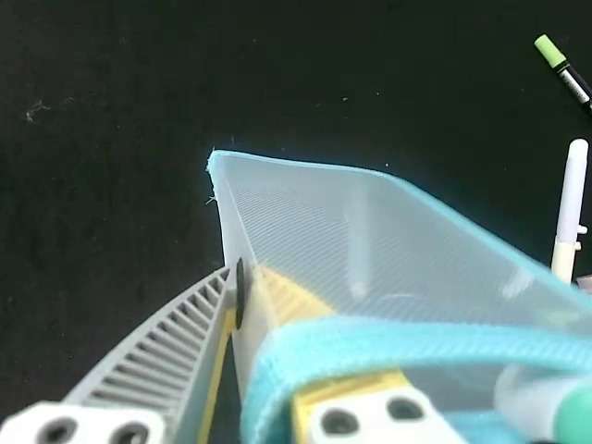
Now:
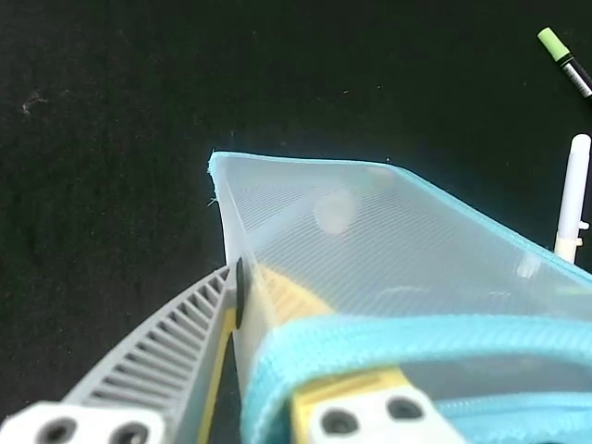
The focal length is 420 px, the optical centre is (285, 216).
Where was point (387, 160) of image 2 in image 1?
[385, 166]
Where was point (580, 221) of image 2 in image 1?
[578, 225]
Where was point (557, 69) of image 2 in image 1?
[554, 76]
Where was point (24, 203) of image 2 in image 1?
[27, 209]
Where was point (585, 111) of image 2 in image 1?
[582, 117]
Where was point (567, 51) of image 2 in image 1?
[563, 58]
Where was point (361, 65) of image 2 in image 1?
[359, 71]
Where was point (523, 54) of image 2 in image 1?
[520, 60]
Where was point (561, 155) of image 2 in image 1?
[560, 161]
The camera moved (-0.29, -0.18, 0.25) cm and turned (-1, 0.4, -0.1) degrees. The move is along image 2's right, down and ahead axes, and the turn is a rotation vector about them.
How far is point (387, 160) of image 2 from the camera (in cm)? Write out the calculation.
Same point in image 1: (385, 166)
Lens distortion: small
Without the rotation = (385, 166) rotated by (1, -0.4, 0.1) degrees = (382, 159)
Disparity in x = 382 − 387 = -5 px, too small to triangulate
Depth ≈ 31.6 cm
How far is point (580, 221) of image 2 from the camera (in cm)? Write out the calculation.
Same point in image 1: (578, 225)
Lens distortion: small
Without the rotation = (578, 225) rotated by (1, -0.4, 0.1) degrees = (574, 218)
Disparity in x = 574 − 580 = -6 px, too small to triangulate
Depth ≈ 30.2 cm
